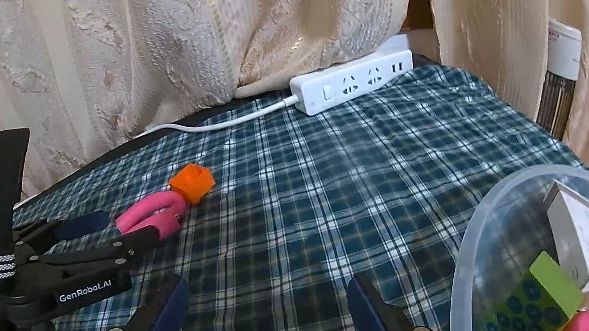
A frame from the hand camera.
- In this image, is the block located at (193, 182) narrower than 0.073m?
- yes
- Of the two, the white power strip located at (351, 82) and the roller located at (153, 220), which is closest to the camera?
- the roller
